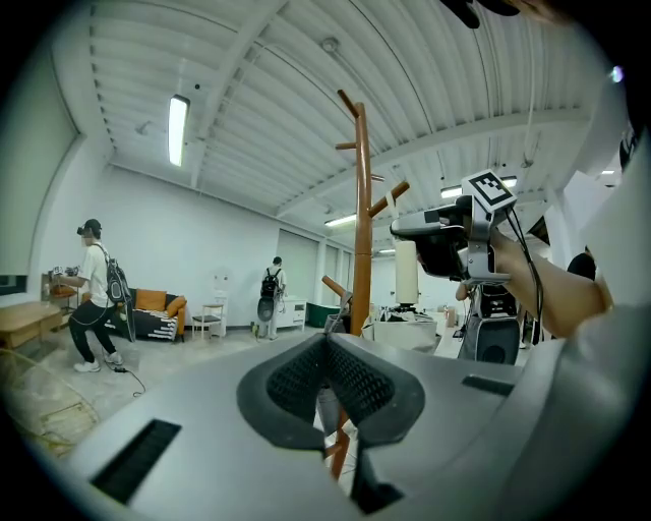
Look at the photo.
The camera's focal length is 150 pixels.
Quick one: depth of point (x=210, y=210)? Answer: About 340cm.
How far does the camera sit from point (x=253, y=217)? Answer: Approximately 434cm.
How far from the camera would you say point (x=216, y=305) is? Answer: 281cm, roughly.
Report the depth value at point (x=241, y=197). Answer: About 383cm from the camera.
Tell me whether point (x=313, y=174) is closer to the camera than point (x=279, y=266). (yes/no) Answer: Yes
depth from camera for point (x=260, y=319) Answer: Approximately 338cm.
